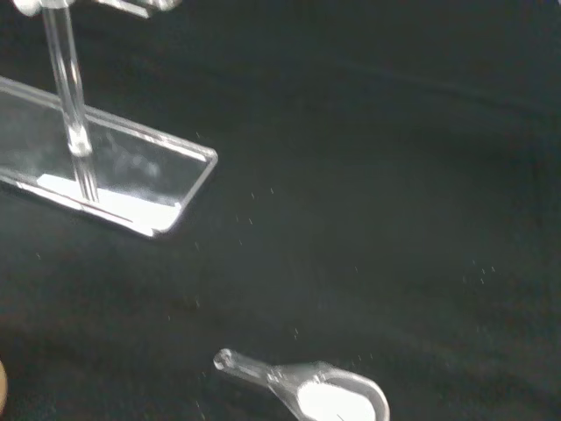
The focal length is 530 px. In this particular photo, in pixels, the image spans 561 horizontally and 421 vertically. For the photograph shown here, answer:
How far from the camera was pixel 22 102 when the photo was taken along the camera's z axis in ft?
1.527

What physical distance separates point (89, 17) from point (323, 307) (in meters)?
0.406

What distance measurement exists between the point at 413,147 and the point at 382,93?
0.263ft

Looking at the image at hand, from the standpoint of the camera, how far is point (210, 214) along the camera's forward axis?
41.1 centimetres

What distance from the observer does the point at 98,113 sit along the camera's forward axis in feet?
1.539

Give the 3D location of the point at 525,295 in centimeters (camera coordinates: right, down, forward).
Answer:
(17.8, 6.2, 39.8)

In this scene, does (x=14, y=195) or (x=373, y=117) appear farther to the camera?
(x=373, y=117)

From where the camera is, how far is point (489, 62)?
0.607 meters

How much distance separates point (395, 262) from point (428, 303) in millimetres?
38

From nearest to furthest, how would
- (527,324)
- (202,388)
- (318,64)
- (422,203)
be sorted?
(202,388)
(527,324)
(422,203)
(318,64)

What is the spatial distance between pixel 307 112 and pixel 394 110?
8.8 cm

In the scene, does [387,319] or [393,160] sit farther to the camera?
[393,160]

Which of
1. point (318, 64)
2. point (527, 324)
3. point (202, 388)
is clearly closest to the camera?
point (202, 388)

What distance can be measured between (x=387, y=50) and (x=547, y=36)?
181 millimetres

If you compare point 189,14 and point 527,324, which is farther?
point 189,14

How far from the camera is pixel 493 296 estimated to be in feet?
1.290

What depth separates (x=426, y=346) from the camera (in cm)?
36.0

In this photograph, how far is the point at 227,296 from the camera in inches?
14.40

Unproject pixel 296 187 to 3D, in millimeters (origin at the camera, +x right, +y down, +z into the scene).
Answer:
(11, -20, 442)

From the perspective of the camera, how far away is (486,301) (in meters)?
0.390

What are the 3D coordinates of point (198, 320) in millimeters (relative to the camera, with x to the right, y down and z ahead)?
(-55, 72, 351)

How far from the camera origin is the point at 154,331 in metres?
0.342

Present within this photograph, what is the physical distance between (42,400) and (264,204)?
204 millimetres
